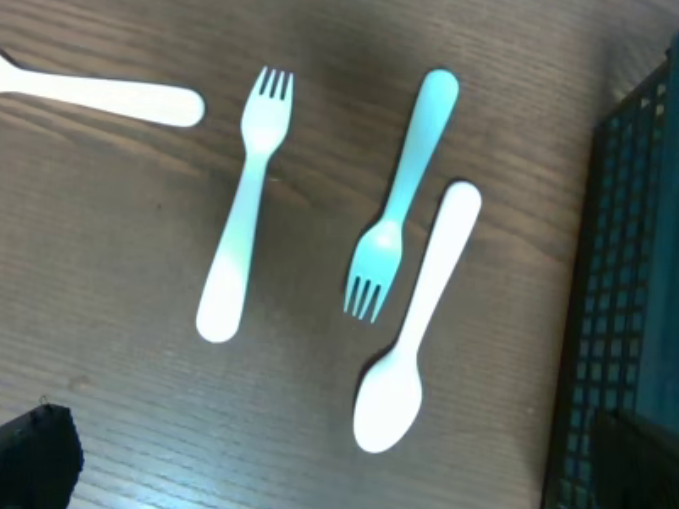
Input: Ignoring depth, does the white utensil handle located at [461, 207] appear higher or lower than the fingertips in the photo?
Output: Higher.
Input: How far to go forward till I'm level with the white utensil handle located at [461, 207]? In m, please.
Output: Roughly 0.226m.
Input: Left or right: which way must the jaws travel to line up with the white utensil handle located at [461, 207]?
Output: Right.
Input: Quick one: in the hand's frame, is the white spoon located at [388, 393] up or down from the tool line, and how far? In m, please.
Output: Down: 0.129m.
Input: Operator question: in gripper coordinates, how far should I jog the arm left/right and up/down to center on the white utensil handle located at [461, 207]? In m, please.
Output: Right: 0.078m, down: 0.050m.
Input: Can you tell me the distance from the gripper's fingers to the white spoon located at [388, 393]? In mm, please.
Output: Roughly 206mm.
